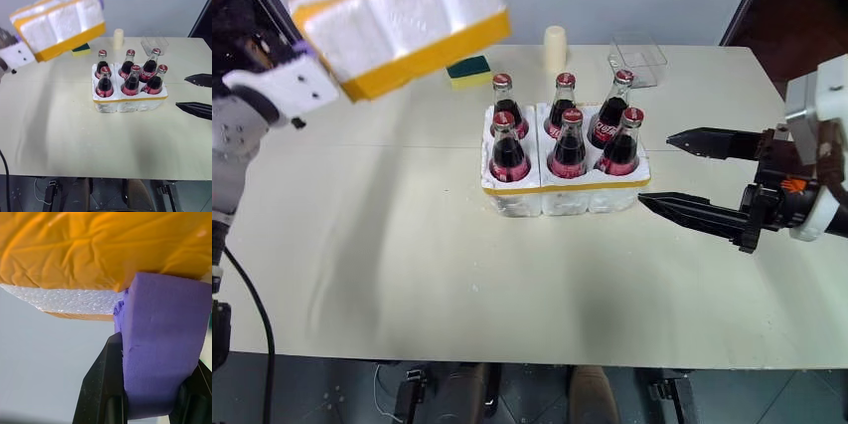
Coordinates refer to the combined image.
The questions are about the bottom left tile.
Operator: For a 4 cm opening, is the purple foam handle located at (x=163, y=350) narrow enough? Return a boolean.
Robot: true
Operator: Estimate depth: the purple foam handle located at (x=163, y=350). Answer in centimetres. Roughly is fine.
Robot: The purple foam handle located at (x=163, y=350) sits about 6 cm away.
